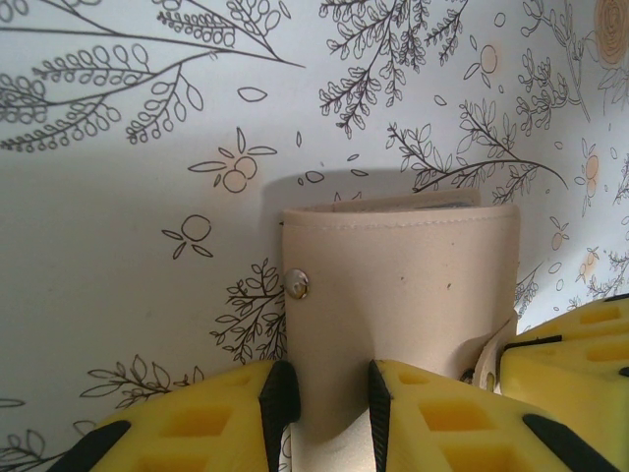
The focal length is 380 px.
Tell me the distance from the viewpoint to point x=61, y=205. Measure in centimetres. 6.5 centimetres.
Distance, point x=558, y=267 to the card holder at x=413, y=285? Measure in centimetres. 11.8 centimetres.
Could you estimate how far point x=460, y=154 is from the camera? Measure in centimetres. 12.3 centimetres.
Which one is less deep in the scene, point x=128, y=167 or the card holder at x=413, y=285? Point x=128, y=167.
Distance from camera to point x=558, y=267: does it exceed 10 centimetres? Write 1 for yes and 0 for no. 1
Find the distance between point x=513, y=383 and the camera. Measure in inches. 4.2 inches.
